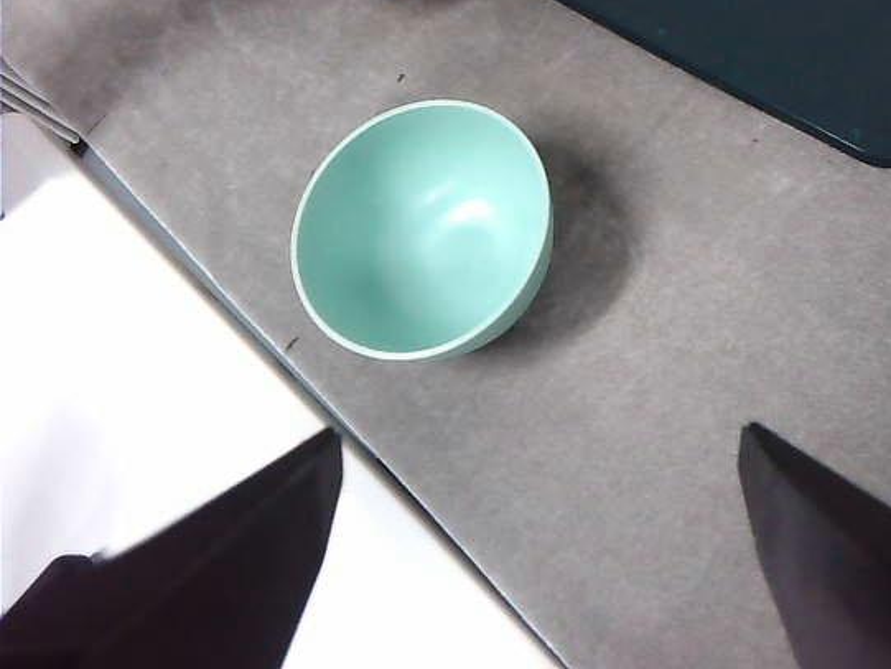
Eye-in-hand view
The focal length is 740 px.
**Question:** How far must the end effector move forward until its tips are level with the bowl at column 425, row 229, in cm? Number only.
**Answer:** 25.4

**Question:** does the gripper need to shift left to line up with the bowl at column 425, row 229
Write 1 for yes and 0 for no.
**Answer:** 1

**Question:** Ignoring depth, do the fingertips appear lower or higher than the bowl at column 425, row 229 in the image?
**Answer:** lower

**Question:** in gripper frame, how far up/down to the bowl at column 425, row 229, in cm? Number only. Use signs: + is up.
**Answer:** -4.4

